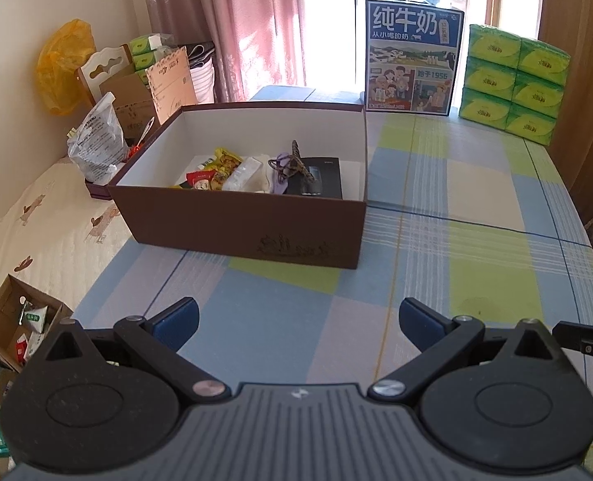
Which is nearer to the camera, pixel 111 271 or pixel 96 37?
pixel 111 271

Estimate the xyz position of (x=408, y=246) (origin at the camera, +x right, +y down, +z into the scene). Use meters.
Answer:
(0.155, 0.009, 0.407)

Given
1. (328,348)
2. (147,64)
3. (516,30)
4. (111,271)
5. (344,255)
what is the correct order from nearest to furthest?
(328,348), (344,255), (111,271), (516,30), (147,64)

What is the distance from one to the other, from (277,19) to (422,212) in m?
1.442

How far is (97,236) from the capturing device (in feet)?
2.797

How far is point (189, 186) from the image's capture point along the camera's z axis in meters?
0.520

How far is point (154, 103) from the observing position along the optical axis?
1.051 m

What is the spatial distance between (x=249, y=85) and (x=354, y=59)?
2.107 feet

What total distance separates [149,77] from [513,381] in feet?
4.274

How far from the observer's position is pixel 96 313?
0.354 m

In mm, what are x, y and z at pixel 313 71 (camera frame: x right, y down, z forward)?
(93, -928, 1507)

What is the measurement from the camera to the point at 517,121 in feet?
1.836

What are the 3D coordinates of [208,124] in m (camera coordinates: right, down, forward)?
(-0.166, -0.215, 0.529)

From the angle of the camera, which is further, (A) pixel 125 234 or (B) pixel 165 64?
(B) pixel 165 64

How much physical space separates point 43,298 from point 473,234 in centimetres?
93.9

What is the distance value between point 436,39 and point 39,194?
165.9cm

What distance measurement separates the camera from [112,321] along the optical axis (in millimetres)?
347

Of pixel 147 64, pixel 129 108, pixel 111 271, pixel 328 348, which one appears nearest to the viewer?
pixel 328 348

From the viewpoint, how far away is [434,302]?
1.130ft

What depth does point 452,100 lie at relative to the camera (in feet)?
2.130

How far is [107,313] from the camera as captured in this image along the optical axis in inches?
13.97

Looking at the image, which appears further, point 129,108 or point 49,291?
point 129,108

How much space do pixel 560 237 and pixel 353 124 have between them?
0.420 meters
